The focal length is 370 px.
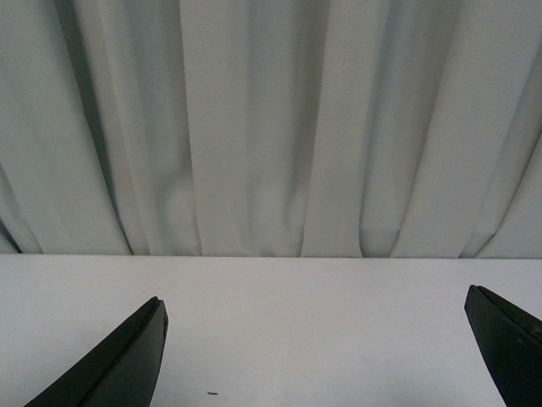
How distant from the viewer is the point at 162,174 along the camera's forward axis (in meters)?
0.46

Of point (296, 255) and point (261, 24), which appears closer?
point (261, 24)

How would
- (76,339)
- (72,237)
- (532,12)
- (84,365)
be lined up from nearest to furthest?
(84,365)
(532,12)
(76,339)
(72,237)

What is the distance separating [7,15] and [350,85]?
1.106ft

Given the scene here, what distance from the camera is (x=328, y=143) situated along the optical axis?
41.1cm

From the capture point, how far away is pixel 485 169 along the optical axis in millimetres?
426

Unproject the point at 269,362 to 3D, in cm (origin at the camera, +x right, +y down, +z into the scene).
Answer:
(-0.2, 16.6, 38.4)

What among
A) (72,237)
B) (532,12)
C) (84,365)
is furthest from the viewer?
(72,237)

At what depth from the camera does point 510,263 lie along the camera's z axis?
522 mm

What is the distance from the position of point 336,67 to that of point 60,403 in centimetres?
35.9

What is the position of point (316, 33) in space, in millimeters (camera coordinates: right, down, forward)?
(45, -169, 374)

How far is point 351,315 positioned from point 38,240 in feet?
1.47

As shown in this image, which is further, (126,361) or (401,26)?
(401,26)

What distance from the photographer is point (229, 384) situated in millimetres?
362

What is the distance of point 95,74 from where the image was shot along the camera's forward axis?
1.353 feet

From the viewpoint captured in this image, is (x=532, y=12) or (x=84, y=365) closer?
(x=84, y=365)

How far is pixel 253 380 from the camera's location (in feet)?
1.20

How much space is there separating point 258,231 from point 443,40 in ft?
1.00

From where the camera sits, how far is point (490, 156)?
415mm

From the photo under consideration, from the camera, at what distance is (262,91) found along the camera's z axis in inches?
15.50

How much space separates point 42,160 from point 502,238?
602 millimetres

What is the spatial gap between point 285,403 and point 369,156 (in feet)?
0.92

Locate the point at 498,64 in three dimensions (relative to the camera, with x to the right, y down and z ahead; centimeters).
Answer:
(21.9, -13.4, 36.1)
